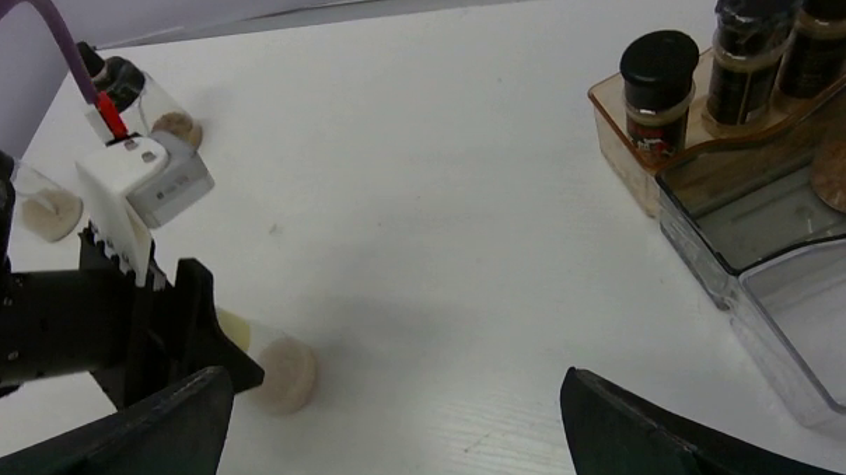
The remaining forward travel before the fingers are even with the black-capped bottle at pixel 657,65 is 0.217 m.
The TCP must translate sideways to align with the black-capped bottle at pixel 657,65, by 0.146 m to the right.
